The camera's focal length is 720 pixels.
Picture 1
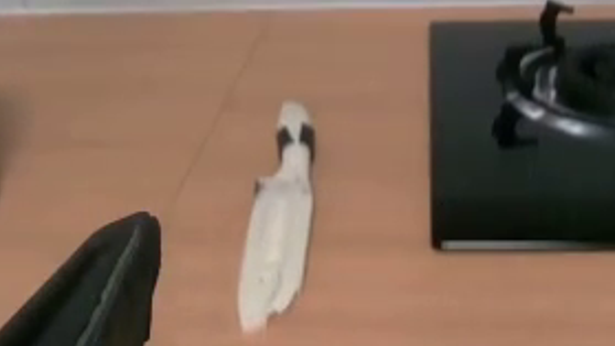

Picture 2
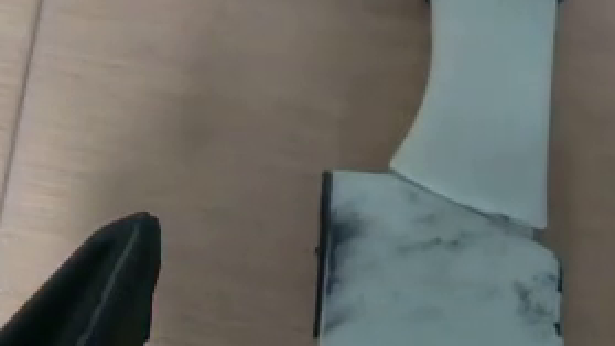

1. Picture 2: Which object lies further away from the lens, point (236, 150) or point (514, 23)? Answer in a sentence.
My answer is point (236, 150).
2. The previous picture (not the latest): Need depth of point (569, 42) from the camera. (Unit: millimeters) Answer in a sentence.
It's roughly 721 millimeters from the lens.
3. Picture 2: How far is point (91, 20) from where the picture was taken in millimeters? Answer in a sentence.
The camera is 175 millimeters from point (91, 20).
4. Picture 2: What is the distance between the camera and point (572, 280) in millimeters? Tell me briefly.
148 millimeters, roughly.
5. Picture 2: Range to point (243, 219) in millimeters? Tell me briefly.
Close to 160 millimeters.
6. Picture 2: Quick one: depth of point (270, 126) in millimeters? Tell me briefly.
164 millimeters.
